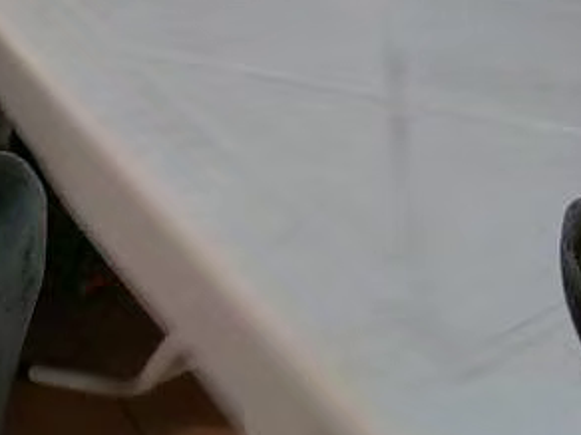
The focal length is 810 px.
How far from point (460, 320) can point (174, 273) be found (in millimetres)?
75

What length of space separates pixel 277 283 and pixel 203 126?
7.3 centimetres

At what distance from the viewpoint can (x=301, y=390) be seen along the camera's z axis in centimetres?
17.8

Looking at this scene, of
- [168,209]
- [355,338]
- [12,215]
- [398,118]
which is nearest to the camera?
[12,215]

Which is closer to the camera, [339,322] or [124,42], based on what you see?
[339,322]

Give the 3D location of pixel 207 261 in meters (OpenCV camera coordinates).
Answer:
(-0.021, 0.011, 0.203)

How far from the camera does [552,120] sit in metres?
0.265

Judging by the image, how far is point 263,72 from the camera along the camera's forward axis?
0.915 ft

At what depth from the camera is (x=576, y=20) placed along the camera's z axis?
328 millimetres

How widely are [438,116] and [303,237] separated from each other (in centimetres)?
7.8

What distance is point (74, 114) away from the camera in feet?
0.833

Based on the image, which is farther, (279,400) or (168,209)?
(168,209)

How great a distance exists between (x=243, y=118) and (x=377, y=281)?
80mm

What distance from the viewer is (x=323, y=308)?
0.630ft

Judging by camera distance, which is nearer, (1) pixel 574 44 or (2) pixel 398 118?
(2) pixel 398 118

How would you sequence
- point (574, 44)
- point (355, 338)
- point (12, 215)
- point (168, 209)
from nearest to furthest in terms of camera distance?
point (12, 215) → point (355, 338) → point (168, 209) → point (574, 44)

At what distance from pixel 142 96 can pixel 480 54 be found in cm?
12.6

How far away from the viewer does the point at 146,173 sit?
0.229 m

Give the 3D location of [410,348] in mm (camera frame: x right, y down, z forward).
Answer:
(26, 29, 185)

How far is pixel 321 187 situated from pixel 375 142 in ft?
0.099

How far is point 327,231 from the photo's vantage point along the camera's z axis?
21.4 centimetres

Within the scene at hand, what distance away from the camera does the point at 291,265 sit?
203 mm

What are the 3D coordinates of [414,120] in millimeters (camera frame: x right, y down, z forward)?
(39, -32, 260)
